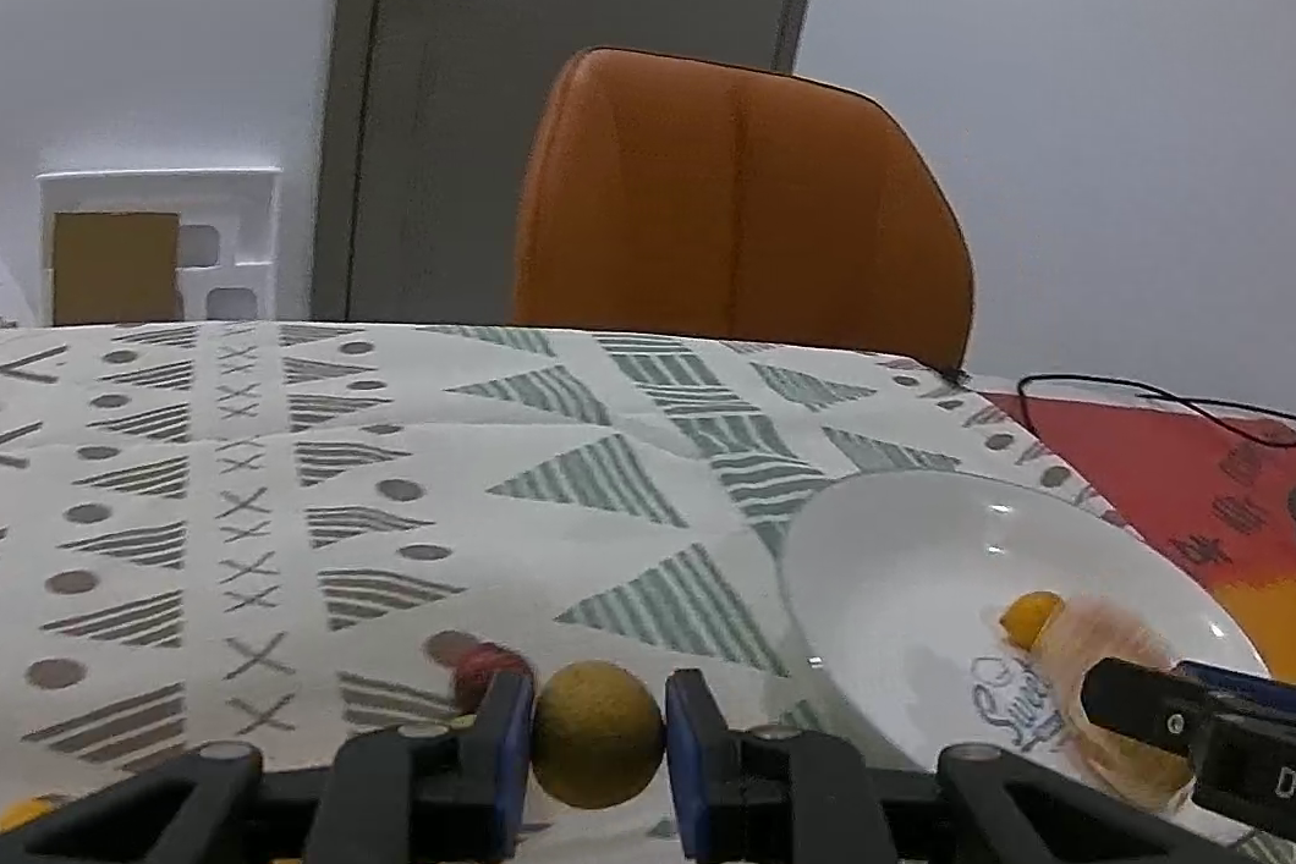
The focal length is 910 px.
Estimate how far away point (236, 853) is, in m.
0.081
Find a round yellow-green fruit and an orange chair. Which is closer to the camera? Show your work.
Round yellow-green fruit: pixel (597, 733), depth ≈ 13.2 cm
Orange chair: pixel (739, 209), depth ≈ 81.5 cm
Comparison: 13.2 < 81.5
Answer: round yellow-green fruit
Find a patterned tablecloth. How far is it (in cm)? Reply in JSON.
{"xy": [147, 516], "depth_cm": 31.2}
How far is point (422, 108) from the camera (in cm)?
153.6
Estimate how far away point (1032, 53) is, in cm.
107.7
